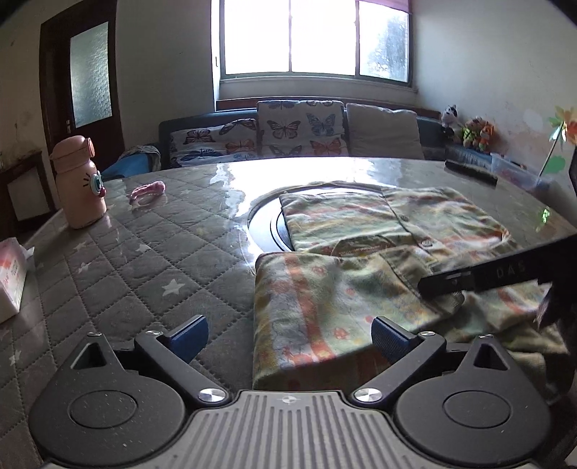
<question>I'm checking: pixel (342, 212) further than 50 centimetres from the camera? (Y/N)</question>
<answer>N</answer>
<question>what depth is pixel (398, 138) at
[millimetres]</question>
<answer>1733 millimetres</answer>
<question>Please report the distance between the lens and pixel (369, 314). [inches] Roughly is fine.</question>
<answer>8 inches</answer>
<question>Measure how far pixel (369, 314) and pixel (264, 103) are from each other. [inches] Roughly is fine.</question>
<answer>70 inches</answer>
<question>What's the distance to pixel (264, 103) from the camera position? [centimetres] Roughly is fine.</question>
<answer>161 centimetres</answer>
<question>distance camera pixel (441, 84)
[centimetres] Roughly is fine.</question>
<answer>189 centimetres</answer>
